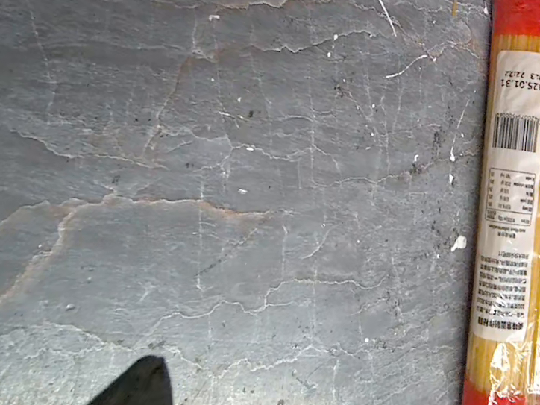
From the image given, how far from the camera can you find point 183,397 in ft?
0.828

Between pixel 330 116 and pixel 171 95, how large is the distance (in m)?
0.078

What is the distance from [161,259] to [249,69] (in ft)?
0.283

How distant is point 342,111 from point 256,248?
77 mm

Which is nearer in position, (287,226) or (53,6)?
(53,6)

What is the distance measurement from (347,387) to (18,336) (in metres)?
0.151

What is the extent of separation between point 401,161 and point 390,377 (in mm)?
113

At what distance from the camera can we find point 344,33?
0.844ft

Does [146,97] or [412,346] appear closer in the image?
[146,97]

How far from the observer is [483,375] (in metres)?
0.295

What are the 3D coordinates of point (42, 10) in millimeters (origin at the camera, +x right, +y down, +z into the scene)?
(-85, -70, 211)

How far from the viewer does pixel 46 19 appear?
0.695 ft

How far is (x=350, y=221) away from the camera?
0.272m

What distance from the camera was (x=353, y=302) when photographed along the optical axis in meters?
0.279

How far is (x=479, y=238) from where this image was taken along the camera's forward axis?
0.967 ft

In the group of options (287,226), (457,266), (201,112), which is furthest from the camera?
(457,266)

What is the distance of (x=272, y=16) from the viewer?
0.795 feet

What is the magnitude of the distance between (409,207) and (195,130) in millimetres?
127

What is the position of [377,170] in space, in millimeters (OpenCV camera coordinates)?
(60, -16, 275)

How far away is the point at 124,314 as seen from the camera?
23.8 centimetres

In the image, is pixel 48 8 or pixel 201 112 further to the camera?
pixel 201 112

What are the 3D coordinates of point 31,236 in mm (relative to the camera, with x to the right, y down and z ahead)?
(-85, 9, 222)

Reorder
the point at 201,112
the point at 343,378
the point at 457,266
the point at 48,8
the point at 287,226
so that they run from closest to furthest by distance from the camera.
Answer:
the point at 48,8, the point at 201,112, the point at 287,226, the point at 343,378, the point at 457,266
